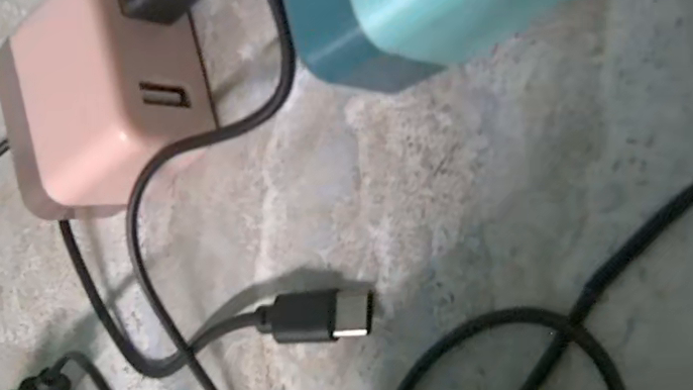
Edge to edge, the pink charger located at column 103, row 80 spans 4.8 cm.
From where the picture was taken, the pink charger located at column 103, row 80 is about 13.6 cm away.
